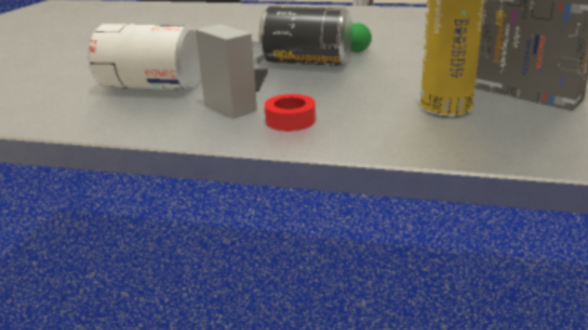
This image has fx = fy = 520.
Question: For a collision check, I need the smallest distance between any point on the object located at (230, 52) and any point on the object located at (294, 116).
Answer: 0.02 meters

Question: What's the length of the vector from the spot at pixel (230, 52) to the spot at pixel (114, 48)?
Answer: 0.16 meters

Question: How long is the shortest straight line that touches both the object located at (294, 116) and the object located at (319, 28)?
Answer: 0.13 meters

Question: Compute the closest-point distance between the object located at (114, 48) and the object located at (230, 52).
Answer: 0.03 meters

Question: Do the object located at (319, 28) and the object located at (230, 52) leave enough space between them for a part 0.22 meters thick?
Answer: no

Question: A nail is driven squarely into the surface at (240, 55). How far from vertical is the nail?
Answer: 90 degrees

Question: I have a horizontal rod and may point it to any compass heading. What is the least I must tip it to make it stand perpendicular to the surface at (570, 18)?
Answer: 0 degrees

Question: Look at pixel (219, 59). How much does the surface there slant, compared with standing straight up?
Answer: 0 degrees

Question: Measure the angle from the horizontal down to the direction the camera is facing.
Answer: 29 degrees

